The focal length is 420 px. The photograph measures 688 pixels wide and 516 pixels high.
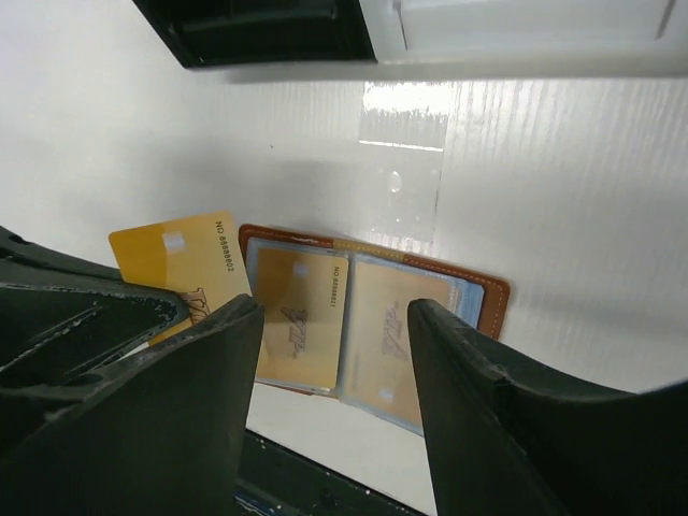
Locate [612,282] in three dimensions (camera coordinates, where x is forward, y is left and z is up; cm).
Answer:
(19.0, -12.3, -1.2)

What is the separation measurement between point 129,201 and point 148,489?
1.020ft

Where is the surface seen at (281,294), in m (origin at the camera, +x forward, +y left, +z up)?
(0.256, 0.036, -0.024)

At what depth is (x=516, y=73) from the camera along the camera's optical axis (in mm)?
194

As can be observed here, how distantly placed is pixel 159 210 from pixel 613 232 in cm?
29.3

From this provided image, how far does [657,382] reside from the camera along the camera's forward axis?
18.9 centimetres

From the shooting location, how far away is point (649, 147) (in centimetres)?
17.5

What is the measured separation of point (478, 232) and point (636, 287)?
7.3 cm

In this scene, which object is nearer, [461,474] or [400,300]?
[461,474]

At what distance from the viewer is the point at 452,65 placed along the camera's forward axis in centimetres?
20.6

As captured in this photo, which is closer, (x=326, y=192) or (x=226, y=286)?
(x=226, y=286)

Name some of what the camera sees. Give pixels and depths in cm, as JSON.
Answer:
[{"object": "held card", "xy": [177, 258], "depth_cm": 19.3}, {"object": "holder", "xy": [489, 297], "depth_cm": 21.4}]

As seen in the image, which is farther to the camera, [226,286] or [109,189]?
[109,189]

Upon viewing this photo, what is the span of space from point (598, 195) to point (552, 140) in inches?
1.26

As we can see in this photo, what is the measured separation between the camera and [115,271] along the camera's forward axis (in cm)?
19.8

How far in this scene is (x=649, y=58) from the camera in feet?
0.559

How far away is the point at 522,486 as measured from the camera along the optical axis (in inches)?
2.52

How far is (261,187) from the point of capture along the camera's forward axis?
0.272m
